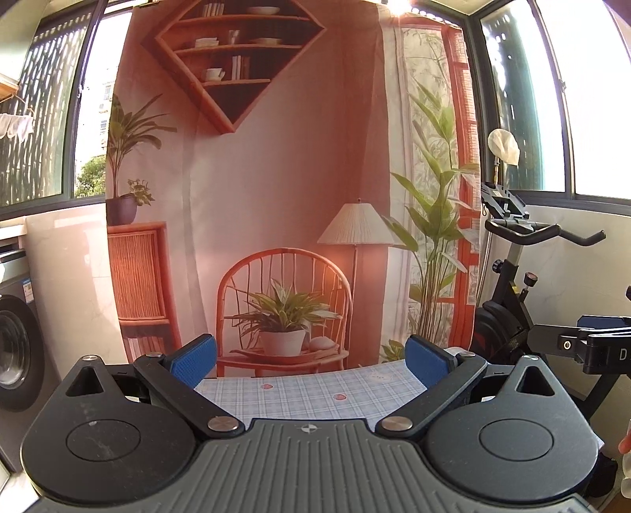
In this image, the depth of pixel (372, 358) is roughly 924 mm.
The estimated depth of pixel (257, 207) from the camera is 734 mm.
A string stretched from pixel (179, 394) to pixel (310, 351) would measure 823 mm.
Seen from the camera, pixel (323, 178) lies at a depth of 750 mm.
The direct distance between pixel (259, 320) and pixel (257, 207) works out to 309 mm.
